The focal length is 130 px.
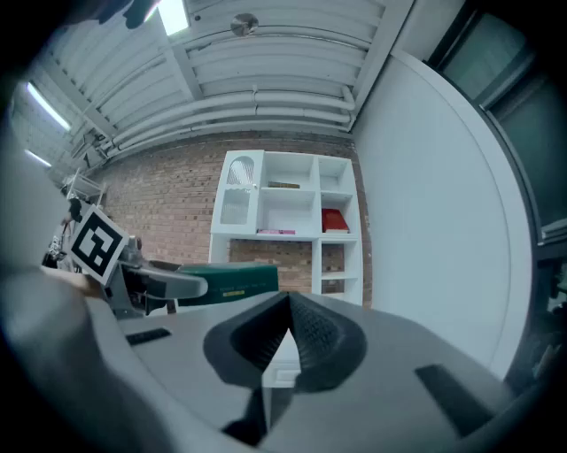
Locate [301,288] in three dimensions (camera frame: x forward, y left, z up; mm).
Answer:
(1060, -121, -527)

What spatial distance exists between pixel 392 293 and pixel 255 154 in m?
1.519

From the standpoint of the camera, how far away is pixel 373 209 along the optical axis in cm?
114.7

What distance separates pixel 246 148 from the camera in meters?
1.316

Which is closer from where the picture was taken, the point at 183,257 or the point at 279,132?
the point at 183,257

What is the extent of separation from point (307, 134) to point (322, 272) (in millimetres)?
1521

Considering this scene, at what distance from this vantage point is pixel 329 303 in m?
0.080

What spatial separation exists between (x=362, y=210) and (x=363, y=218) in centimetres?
9.2

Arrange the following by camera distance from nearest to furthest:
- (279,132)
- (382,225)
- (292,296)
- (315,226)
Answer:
(292,296), (315,226), (382,225), (279,132)

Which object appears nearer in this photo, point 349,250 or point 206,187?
point 349,250

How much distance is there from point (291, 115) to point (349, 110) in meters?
0.629

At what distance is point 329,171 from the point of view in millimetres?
1123

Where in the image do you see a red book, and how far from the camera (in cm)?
(334, 218), 98.9 cm

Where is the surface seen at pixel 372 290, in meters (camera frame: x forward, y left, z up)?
(1.073, -0.809, -0.613)

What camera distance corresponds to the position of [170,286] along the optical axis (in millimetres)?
118

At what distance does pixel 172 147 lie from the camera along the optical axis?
1.308 meters

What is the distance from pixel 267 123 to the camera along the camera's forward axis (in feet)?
4.378

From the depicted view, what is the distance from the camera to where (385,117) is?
0.815 metres
